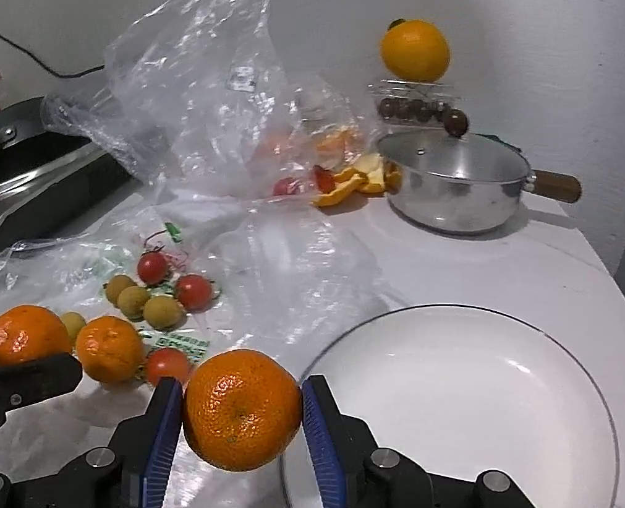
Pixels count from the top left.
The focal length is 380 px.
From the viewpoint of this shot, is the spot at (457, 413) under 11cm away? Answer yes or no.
no
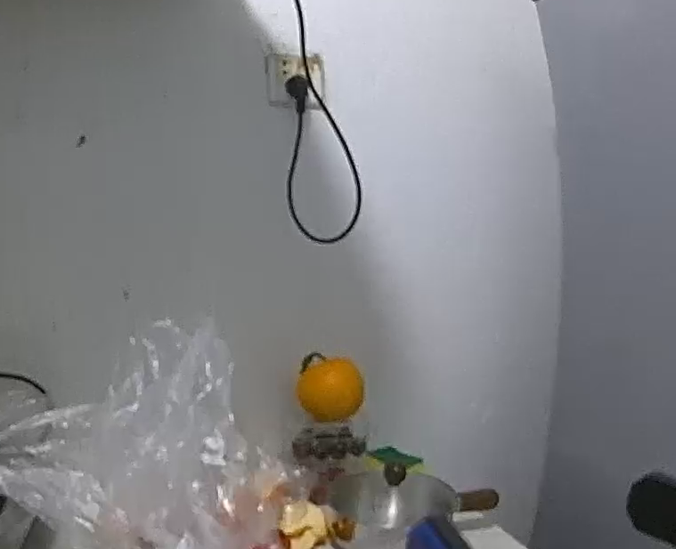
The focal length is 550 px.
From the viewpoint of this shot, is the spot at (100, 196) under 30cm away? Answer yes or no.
no
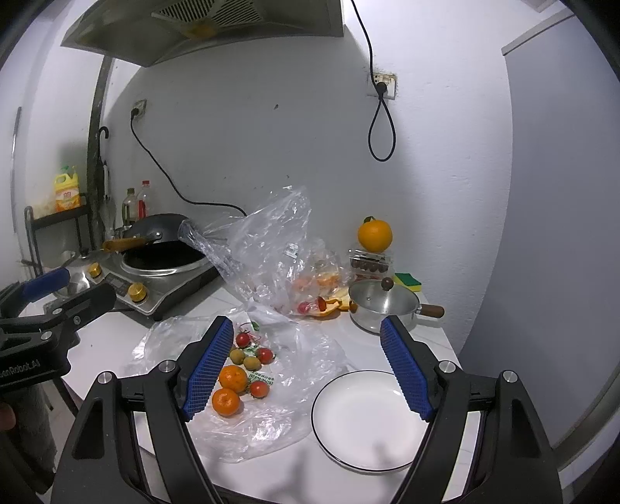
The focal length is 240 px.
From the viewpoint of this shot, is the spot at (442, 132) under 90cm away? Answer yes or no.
yes
